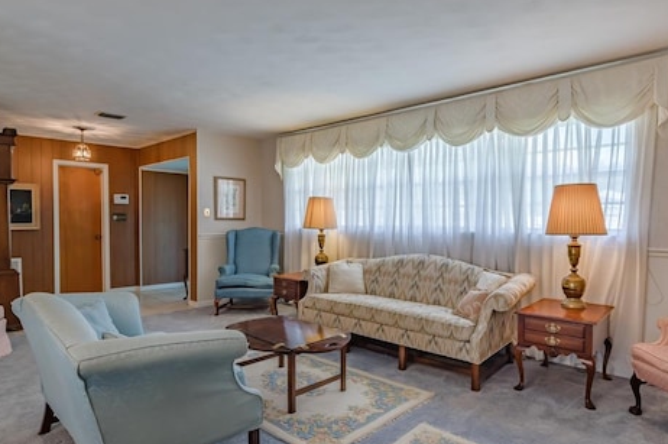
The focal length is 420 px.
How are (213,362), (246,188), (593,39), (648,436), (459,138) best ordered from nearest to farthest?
(213,362) < (648,436) < (593,39) < (459,138) < (246,188)

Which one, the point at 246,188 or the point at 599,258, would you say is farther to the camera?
the point at 246,188

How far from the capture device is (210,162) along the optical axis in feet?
19.8

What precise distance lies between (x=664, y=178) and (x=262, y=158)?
5159 millimetres

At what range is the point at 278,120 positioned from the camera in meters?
5.32

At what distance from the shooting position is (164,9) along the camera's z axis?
2.55m

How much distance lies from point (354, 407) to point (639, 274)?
7.68ft

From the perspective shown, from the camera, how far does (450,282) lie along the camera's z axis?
3.80 m

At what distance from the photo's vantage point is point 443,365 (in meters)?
3.50

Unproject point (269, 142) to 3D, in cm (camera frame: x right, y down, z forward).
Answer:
(-97, -122, 656)

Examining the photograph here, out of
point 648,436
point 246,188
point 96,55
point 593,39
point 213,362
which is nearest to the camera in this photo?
point 213,362

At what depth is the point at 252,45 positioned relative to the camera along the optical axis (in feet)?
9.95

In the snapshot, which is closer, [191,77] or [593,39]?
[593,39]

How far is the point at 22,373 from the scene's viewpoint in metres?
3.50

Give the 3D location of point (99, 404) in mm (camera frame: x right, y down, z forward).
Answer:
(-863, 676, 1599)

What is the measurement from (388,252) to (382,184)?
2.61 feet

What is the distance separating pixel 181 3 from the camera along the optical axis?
8.10 feet

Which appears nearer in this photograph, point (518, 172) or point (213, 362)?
point (213, 362)

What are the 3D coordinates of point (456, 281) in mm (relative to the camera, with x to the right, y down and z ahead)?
(1130, 546, 3774)

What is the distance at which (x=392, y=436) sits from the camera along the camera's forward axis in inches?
93.1

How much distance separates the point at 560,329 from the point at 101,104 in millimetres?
4911

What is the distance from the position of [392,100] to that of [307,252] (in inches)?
96.0

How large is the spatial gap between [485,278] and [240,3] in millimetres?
2751
